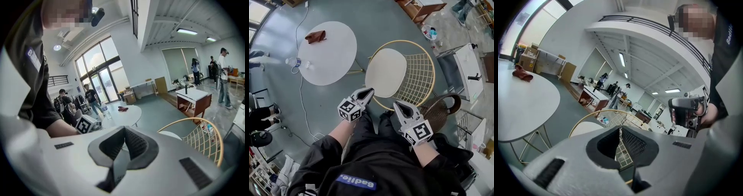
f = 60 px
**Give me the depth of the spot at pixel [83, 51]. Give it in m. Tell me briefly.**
Looks like 3.10 m.

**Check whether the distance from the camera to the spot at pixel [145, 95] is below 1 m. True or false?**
false

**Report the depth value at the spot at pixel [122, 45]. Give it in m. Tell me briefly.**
Roughly 2.61 m from the viewpoint.

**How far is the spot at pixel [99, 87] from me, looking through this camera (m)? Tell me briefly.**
Roughly 3.79 m.

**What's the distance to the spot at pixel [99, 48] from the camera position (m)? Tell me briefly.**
Estimated at 3.07 m.

